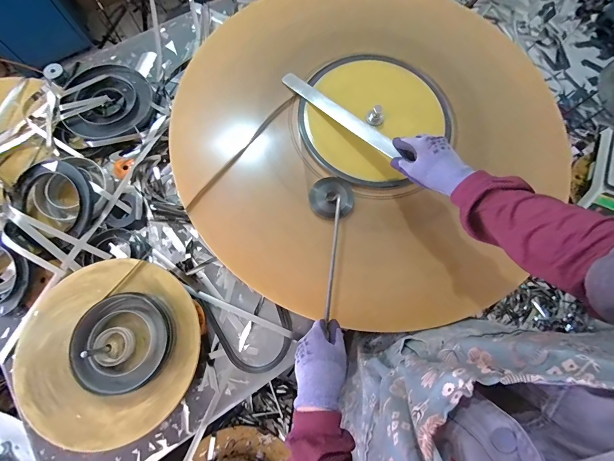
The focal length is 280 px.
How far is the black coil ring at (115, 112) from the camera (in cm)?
63.0
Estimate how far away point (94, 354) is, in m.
0.442
